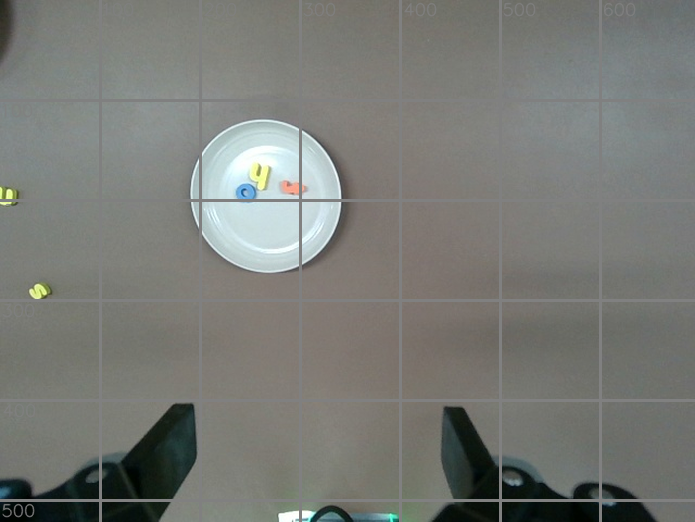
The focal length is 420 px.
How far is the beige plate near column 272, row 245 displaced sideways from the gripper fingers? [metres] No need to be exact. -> For the beige plate near column 272, row 245: 0.09 m to the left.
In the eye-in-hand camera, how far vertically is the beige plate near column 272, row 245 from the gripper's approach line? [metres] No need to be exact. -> 0.03 m up relative to the gripper axis.
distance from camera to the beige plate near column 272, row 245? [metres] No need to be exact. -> Estimated at 0.58 m.
